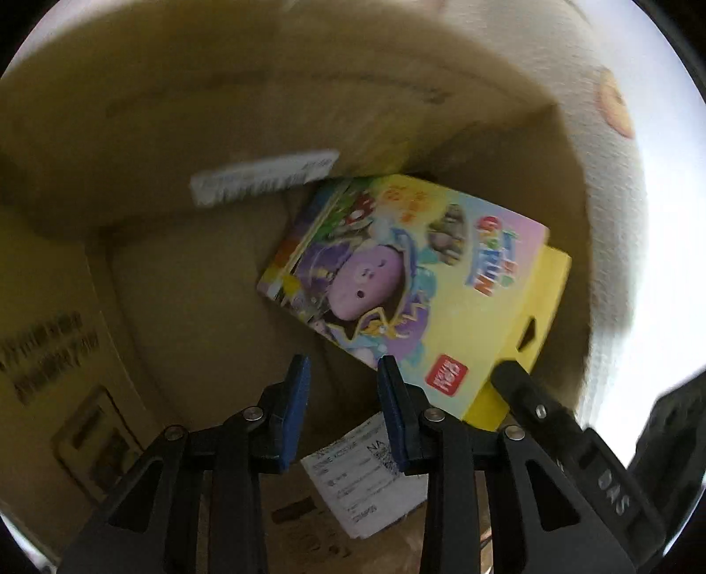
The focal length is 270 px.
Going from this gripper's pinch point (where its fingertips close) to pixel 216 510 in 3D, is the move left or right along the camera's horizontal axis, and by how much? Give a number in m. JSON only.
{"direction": "left", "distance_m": 0.030}

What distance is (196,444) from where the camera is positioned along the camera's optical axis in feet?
0.211

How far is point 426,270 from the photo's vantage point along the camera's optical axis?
14.6 centimetres

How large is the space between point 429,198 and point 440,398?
11.7cm

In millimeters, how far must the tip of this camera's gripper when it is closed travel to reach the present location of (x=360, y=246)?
75

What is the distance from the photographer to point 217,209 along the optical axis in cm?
16.8

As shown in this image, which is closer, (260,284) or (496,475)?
(496,475)

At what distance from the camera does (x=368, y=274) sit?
15.9 cm

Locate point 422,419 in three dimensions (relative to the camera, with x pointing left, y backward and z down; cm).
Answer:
(-2.3, -7.7, 3.9)

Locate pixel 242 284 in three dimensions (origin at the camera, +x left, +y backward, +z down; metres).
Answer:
(0.079, -0.189, -0.008)

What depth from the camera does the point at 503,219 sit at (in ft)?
0.442

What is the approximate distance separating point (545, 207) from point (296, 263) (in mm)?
186

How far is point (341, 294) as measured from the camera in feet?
0.536

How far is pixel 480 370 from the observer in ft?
0.405

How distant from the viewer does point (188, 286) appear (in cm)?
16.7

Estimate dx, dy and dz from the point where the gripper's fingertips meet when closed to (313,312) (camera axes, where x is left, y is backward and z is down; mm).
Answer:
(23, -37, -24)

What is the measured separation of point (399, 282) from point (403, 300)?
0.011 metres

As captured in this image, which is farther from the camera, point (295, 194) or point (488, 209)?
point (295, 194)

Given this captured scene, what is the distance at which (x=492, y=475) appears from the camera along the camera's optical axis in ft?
0.202

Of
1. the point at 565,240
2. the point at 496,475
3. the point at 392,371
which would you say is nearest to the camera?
the point at 496,475

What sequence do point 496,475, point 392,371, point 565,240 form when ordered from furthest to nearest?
point 565,240, point 392,371, point 496,475

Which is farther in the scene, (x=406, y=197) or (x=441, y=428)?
(x=406, y=197)

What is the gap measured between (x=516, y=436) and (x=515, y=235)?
111 millimetres

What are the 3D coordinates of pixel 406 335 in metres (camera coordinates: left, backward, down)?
(-0.030, -0.142, 0.022)

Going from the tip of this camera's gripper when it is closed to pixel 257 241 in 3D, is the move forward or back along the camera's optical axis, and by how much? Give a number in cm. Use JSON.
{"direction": "forward", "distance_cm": 5.8}

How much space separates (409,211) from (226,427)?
0.488ft

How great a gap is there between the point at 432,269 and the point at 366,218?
2.21 inches
